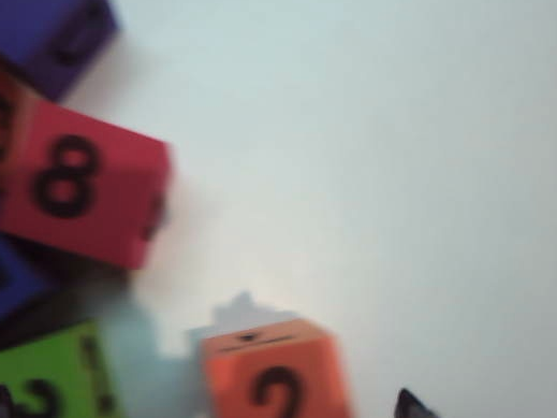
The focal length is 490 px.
In this photo, is the gripper on the right or the left side of the orange block located at (275, 376)?

left

To get the green block located at (55, 376) over to the orange block located at (275, 376), would it have to go right or left in the image?

right

Would going 3 centimetres forward take the gripper's fingertips beyond the green block located at (55, 376)?

no

